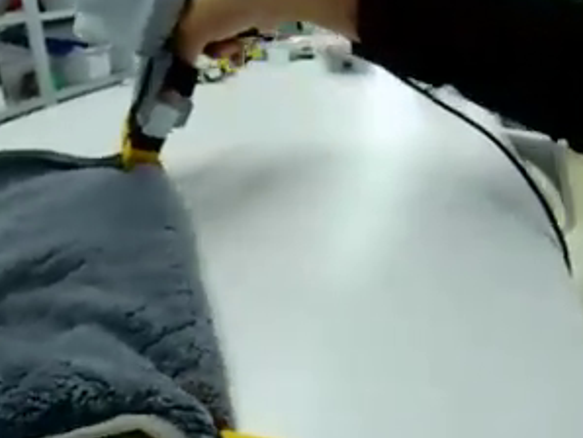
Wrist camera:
What margin of depth does point (61,47) have over the grey fluffy towel located at (45,315)? (in centimetres) A rough figure will do. roughly 282 cm
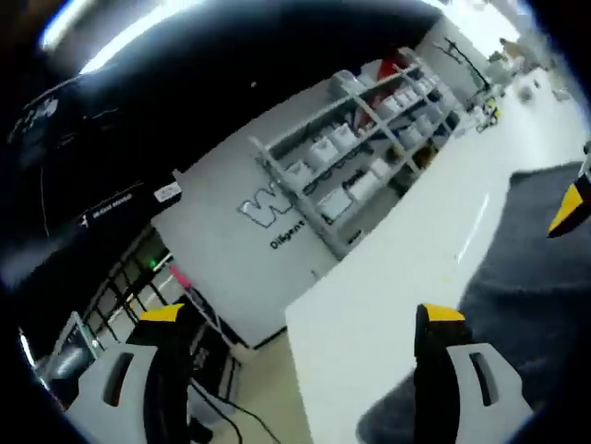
What margin of depth does point (232,366) have over point (344,270)? (in centimetres) A rough figure will do. roughly 94 cm
